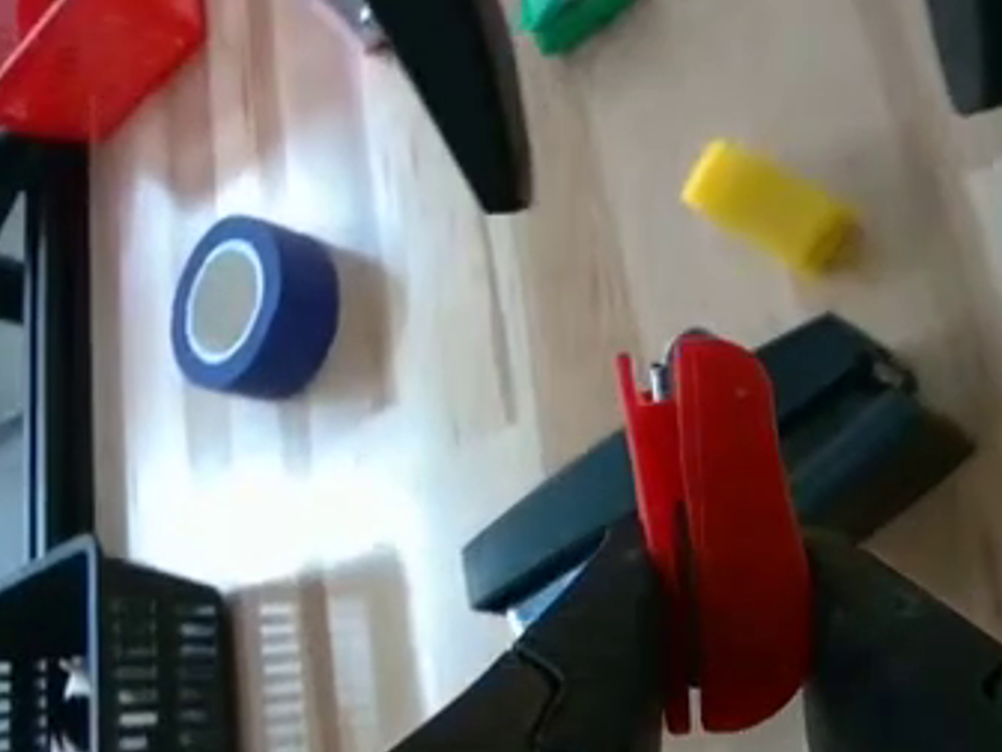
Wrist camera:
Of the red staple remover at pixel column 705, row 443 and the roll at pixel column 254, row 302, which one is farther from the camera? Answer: roll
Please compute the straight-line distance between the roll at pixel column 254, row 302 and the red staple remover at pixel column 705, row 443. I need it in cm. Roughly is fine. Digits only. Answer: 27
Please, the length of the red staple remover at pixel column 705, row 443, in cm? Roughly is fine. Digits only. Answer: 4
